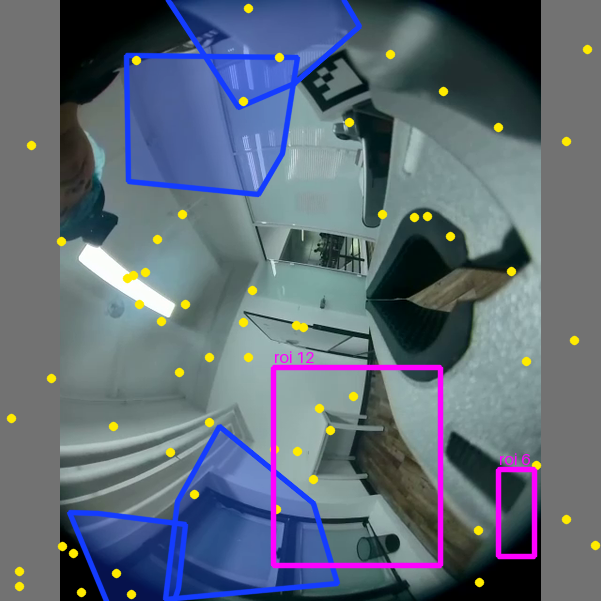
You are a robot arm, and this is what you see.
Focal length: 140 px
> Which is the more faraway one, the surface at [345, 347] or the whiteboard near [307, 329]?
surface at [345, 347]
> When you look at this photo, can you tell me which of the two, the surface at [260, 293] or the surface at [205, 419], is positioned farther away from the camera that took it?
surface at [260, 293]
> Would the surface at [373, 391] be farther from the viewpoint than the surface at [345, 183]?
yes
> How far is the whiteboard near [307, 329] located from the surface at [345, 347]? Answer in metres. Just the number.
1.48
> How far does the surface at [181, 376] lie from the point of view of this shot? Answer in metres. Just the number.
2.14
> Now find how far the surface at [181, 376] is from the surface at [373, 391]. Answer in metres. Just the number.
3.55
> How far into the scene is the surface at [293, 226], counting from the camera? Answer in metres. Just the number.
2.16
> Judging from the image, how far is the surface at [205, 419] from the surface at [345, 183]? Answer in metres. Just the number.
3.27
